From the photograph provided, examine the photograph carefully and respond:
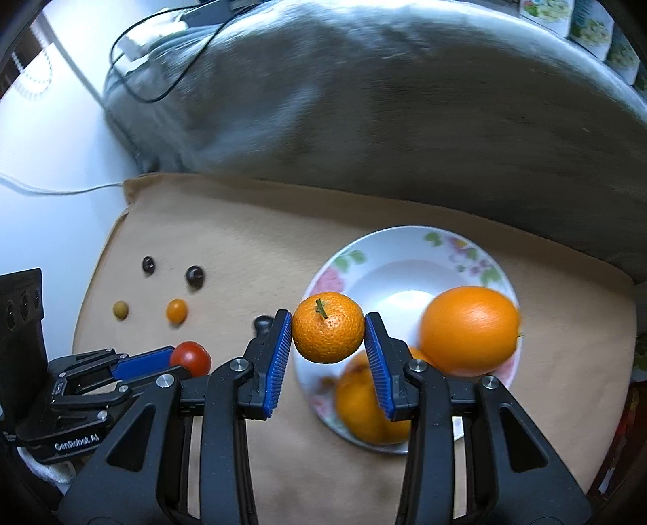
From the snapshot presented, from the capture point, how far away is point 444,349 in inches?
5.43

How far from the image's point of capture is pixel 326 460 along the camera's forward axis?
0.162m

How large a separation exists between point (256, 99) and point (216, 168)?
0.119 m

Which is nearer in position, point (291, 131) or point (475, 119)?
point (475, 119)

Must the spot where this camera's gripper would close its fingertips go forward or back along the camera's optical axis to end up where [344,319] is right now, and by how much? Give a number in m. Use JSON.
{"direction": "back", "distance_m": 0.019}

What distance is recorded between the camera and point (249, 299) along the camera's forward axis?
0.788 feet

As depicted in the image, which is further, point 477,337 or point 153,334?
point 153,334

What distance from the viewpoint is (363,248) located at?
0.207m

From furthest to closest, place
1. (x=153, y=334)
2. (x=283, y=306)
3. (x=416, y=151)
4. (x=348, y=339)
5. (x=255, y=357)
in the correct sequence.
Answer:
(x=153, y=334) > (x=283, y=306) > (x=416, y=151) > (x=348, y=339) > (x=255, y=357)

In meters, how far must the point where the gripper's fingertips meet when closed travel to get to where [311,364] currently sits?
0.070

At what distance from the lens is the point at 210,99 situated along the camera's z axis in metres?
0.178

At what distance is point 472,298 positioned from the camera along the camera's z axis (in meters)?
0.138

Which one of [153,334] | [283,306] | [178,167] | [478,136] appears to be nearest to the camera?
[478,136]

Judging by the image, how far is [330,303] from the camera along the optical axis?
0.115 m

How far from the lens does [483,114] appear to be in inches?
4.45

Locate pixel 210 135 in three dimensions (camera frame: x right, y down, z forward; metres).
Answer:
(-0.121, -0.127, 0.219)

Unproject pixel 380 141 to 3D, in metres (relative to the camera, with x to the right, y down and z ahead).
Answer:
(0.040, -0.083, 0.165)

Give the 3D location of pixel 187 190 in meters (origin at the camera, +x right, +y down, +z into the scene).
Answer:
(-0.215, -0.102, 0.332)

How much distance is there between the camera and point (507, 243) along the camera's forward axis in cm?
19.2

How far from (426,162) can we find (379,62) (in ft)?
0.285

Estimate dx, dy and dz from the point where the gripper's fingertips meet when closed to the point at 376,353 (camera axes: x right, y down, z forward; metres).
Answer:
(0.019, 0.002, -0.037)

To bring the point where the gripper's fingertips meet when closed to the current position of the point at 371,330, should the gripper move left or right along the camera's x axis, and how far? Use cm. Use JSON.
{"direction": "right", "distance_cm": 1.9}

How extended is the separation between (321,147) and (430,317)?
15.2 cm

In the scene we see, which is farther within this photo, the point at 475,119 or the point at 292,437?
the point at 292,437

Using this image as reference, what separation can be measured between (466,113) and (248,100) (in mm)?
166

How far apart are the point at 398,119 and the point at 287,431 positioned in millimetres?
264

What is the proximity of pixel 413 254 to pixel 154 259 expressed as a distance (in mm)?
335
